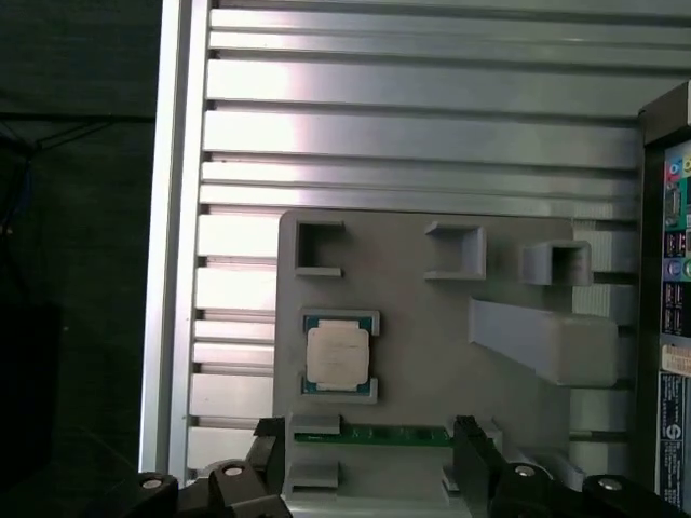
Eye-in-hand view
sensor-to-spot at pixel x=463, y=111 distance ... 325 millimetres
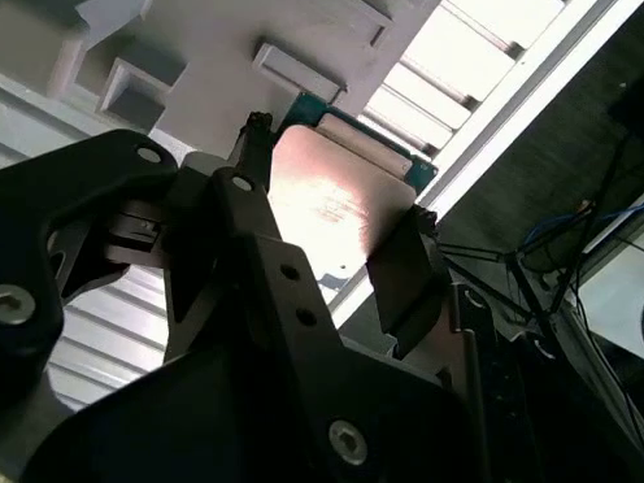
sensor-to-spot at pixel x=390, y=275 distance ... 146 millimetres
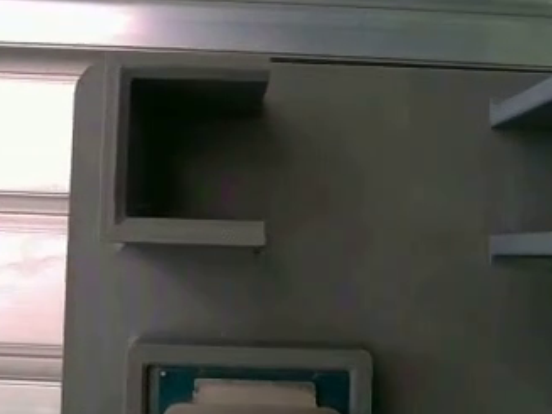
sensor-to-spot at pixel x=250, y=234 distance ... 132 millimetres
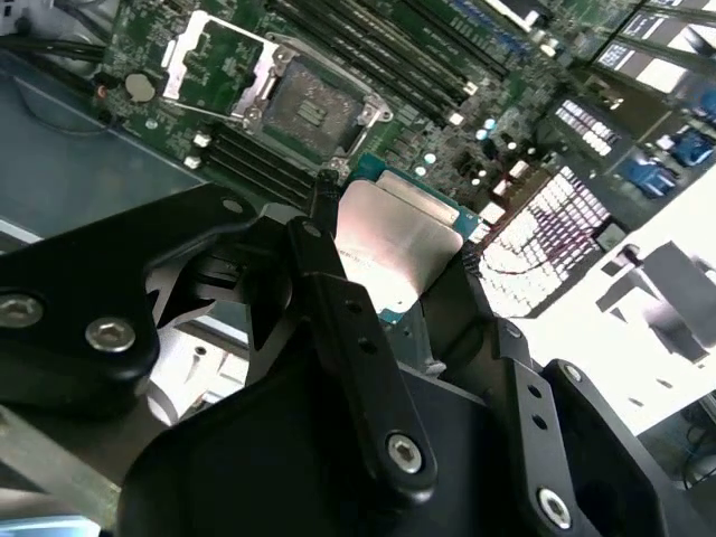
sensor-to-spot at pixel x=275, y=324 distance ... 102 millimetres
